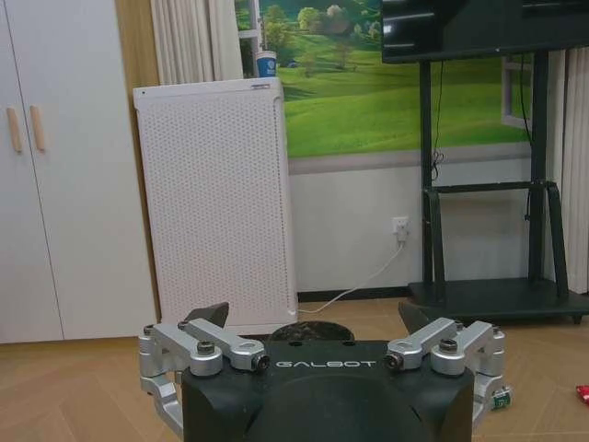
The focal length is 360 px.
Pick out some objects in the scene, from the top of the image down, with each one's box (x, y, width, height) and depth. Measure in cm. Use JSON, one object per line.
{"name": "white wardrobe", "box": [0, 0, 155, 343], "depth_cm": 143.6}
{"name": "black television", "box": [382, 0, 207, 63], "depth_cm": 150.8}
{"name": "beige curtain", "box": [151, 0, 92, 85], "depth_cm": 162.7}
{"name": "blue paper cup", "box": [256, 51, 20, 26], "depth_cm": 138.7}
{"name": "black TV stand", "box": [409, 51, 180, 272], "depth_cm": 160.8}
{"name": "white perforated cabinet", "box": [134, 78, 162, 255], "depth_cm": 137.1}
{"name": "white power plug", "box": [392, 216, 18, 28], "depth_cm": 185.5}

